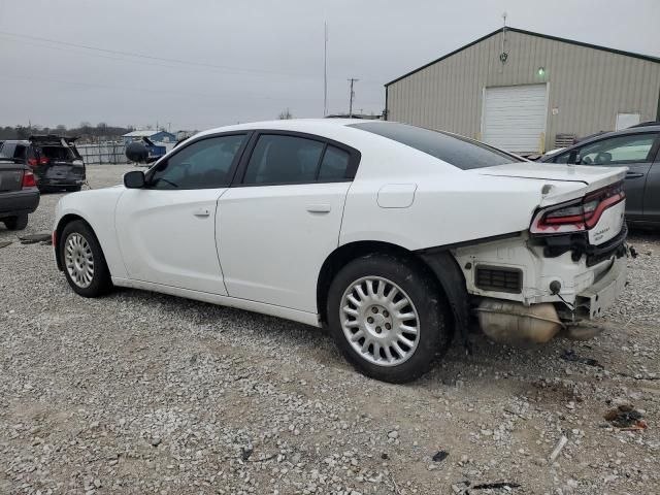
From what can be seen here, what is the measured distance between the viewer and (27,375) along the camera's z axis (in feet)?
11.0

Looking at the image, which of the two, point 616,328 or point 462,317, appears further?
point 616,328

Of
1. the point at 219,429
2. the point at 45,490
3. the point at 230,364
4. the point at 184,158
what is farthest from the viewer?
the point at 184,158

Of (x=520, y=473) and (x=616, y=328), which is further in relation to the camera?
(x=616, y=328)

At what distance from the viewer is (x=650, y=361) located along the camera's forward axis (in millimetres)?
3352

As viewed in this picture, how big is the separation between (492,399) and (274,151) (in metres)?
2.10

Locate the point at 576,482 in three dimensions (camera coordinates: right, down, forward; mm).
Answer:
(1053, 1000, 2238)

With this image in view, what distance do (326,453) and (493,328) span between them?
42.5 inches

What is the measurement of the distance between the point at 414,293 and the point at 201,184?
192cm

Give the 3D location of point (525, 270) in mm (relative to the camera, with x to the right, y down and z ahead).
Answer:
(983, 117, 2641)

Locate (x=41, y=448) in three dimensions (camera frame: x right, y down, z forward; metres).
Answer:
(-1.41, 0.98, 2.57)

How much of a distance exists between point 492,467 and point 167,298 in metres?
3.41

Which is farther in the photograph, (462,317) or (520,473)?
(462,317)

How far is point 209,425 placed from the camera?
275 cm

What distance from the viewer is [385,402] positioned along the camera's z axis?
291cm

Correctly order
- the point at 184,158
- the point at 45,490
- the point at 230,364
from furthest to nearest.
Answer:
the point at 184,158, the point at 230,364, the point at 45,490

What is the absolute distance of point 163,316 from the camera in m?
4.39

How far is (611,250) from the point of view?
2928 mm

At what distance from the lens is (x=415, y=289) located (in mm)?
2900

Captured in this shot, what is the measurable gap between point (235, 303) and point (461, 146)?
193 cm

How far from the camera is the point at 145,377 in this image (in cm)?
329

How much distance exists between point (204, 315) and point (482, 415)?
2485 mm

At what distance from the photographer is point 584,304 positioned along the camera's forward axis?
267 cm
